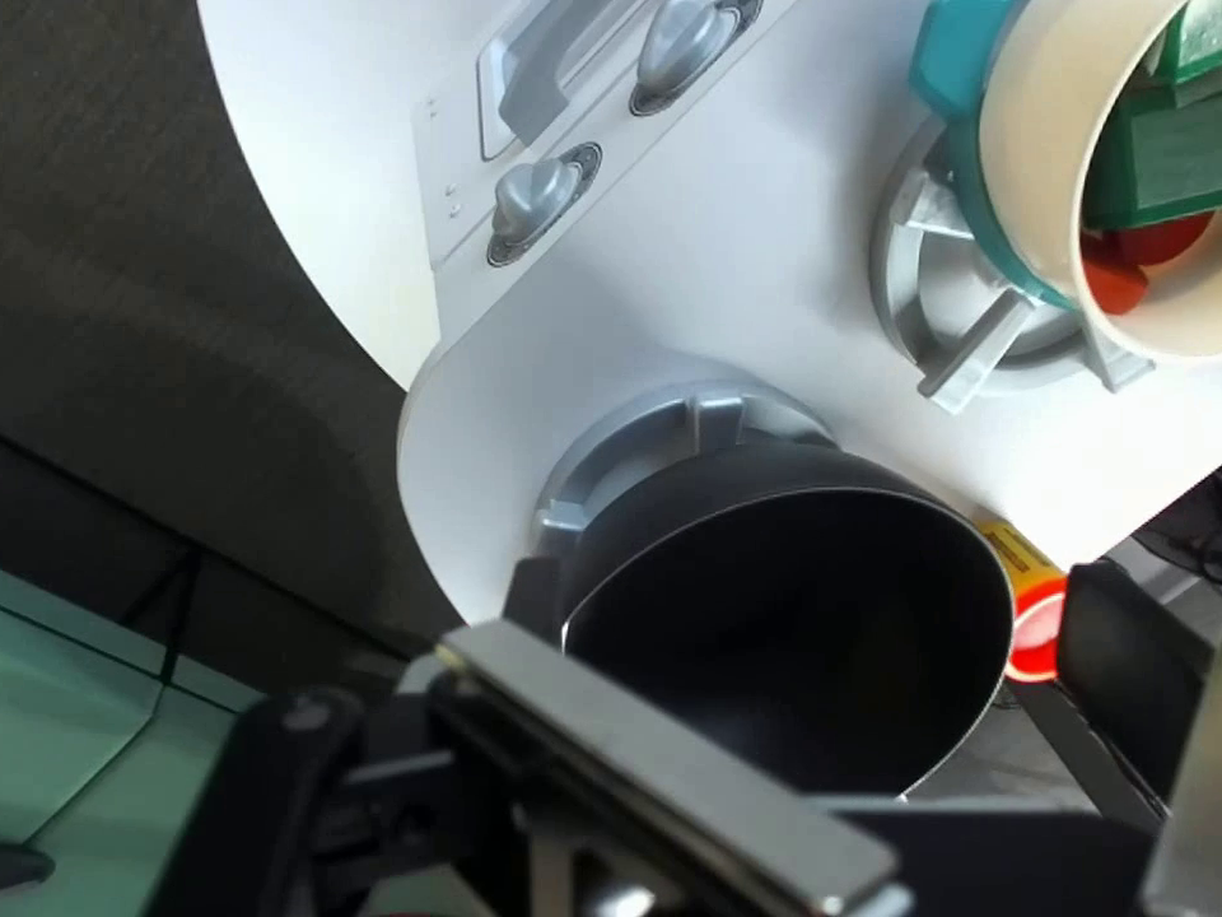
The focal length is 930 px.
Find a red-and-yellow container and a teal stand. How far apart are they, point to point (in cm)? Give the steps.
Red-and-yellow container: pixel (1035, 591), depth: about 37.8 cm
Teal stand: pixel (952, 64), depth: about 27.2 cm
Gap in the image plane: about 18.2 cm
Depth gap = 37.8 - 27.2 = 10.6 cm
Total distance = sqrt(gap in the image plane^2 + depth gap^2) = sqrt(18.2^2 + 10.6^2) = 21.1 cm
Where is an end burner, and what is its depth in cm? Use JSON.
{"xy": [716, 423], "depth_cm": 32.3}
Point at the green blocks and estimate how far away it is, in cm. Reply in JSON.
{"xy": [1188, 139], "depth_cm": 26.6}
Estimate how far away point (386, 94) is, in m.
0.670
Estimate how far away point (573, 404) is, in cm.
33.5
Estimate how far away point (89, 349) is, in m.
1.480
